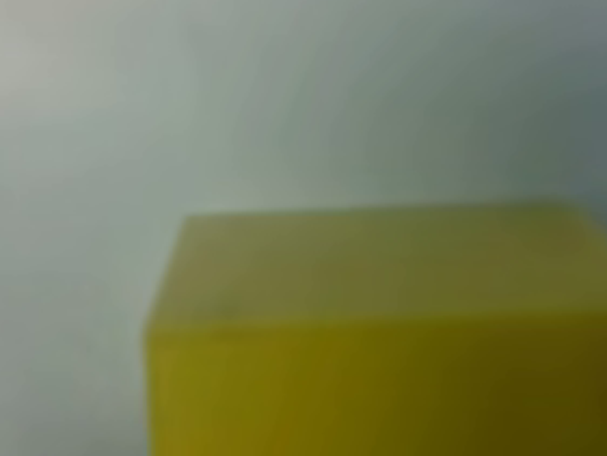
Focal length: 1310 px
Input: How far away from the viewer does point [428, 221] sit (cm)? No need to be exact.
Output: 14 cm
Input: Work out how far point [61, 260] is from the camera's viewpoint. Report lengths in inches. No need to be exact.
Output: 6 in
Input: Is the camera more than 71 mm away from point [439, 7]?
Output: yes
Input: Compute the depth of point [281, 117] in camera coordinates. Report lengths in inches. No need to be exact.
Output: 6 in
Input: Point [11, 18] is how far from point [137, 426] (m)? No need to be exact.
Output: 0.05 m
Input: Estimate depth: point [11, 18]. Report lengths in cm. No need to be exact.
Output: 14 cm
